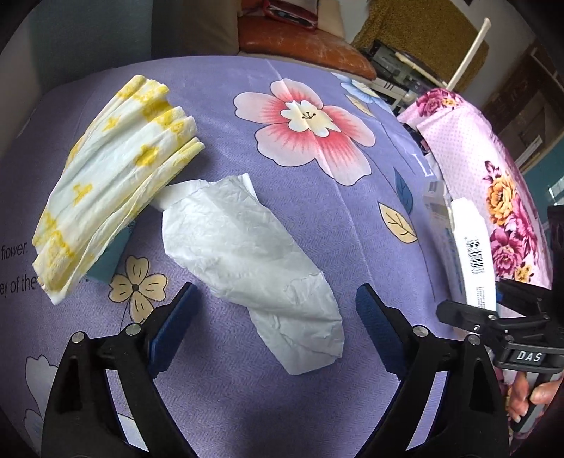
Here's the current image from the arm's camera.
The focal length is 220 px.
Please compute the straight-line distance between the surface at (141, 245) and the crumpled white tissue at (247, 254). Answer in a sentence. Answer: The distance is about 0.073 m.
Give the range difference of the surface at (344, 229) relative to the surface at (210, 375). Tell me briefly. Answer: Looks like 0.063 m.
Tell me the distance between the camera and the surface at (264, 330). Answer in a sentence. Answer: It's 0.113 m away.
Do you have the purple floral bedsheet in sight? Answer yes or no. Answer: Yes.
